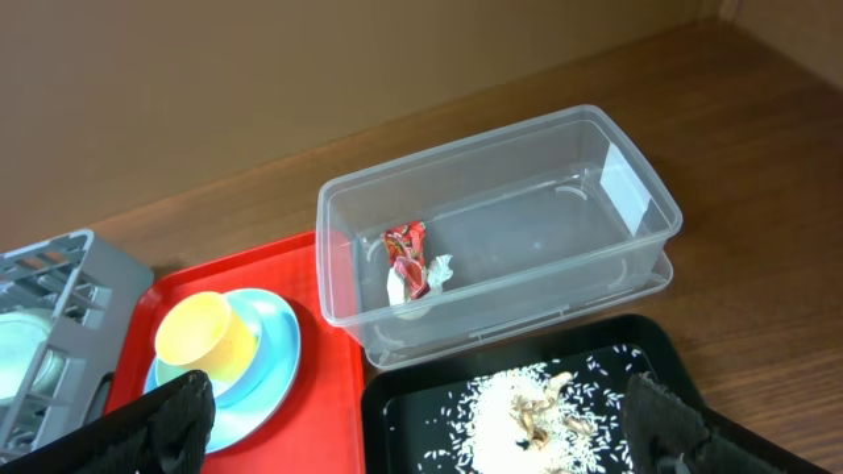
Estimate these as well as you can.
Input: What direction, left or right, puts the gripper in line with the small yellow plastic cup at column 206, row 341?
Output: Left.
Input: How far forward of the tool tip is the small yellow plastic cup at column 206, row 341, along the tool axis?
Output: 24.7 centimetres.
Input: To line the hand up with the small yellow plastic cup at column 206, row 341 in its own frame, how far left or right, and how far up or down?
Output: 20.0 centimetres left, 18.5 centimetres down.
